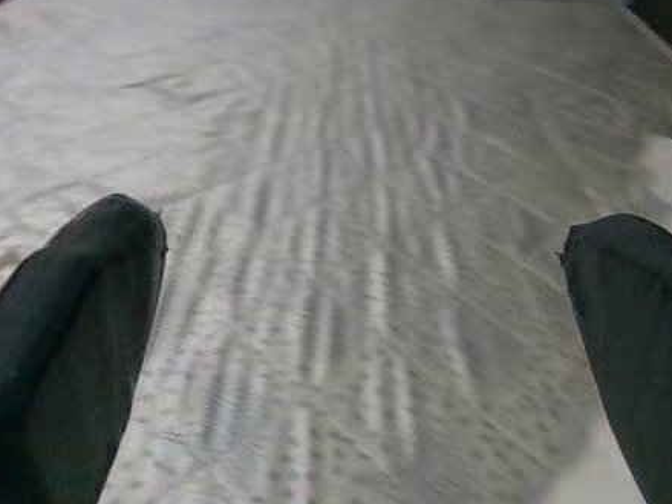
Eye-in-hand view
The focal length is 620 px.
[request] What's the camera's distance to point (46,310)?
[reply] 6.5 cm
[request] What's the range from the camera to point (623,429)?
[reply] 9.1 cm
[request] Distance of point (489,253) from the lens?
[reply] 66.8 cm
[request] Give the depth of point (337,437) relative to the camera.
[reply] 48.7 cm
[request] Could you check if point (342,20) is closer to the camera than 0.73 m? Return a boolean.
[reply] false
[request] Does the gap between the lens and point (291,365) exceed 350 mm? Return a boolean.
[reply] true
